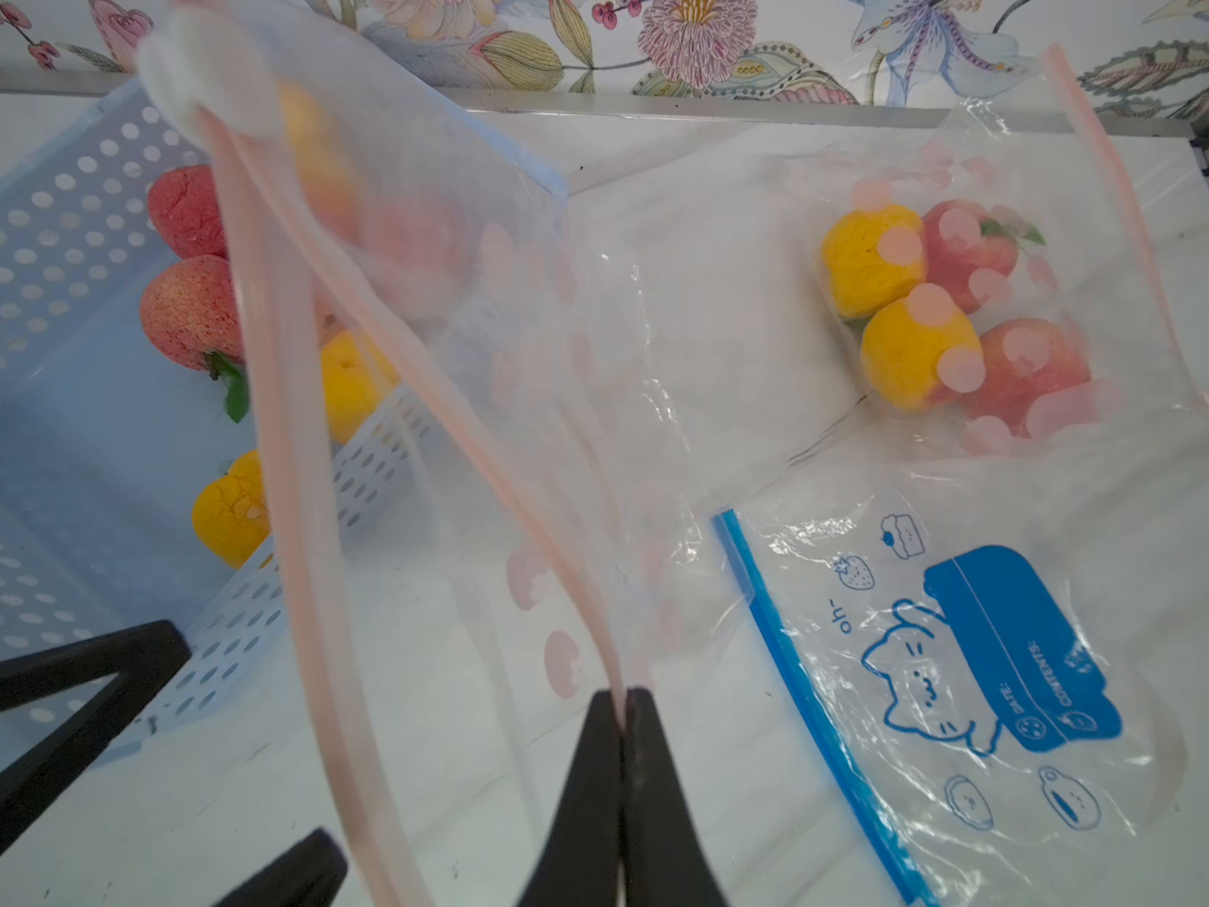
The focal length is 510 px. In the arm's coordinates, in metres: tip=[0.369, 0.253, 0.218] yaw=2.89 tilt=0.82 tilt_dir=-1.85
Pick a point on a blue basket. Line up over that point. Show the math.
Blue basket: pixel (72, 439)
Where the gripper would land: (612, 667)
Gap right in the picture ≈ -0.330 m
Gap up in the picture ≈ 0.118 m
Picture right, in the arm's axes = (cos(yaw), sin(yaw)) = (cos(2.89), sin(2.89)) = (-0.969, 0.249)
Picture up, in the arm's axes = (-sin(yaw), cos(yaw)) = (-0.249, -0.969)
Move = gap right × picture right + gap up × picture up = -0.330 × (-0.969, 0.249) + 0.118 × (-0.249, -0.969) = (0.290, -0.197) m
New position = tip + move = (0.369, 0.253) + (0.290, -0.197) = (0.659, 0.056) m
Length of the move = √(0.290² + (-0.197)²) = 0.351 m
Lined up already (within 0.02 m)? 0.351 ≥ 0.02, so no
